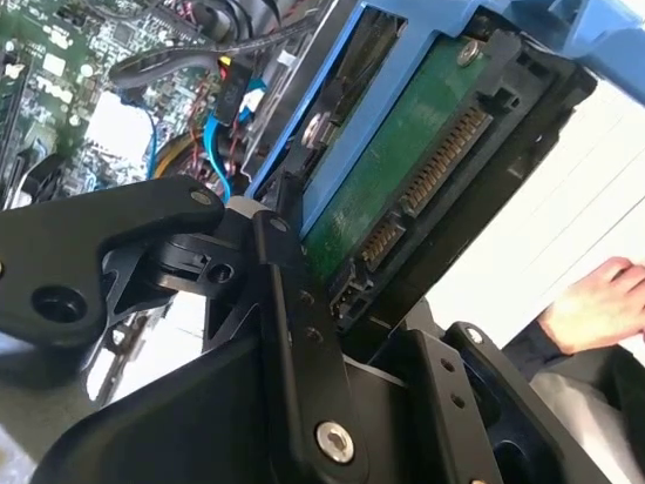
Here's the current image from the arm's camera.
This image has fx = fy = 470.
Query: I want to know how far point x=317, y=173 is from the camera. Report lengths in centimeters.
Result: 14.3 cm
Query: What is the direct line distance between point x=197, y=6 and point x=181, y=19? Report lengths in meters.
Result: 0.014 m
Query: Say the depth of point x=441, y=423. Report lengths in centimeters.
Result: 8.3 cm
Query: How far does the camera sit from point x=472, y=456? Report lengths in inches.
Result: 3.1 in
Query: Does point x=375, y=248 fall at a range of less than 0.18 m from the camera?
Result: Yep
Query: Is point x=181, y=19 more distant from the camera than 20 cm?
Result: Yep
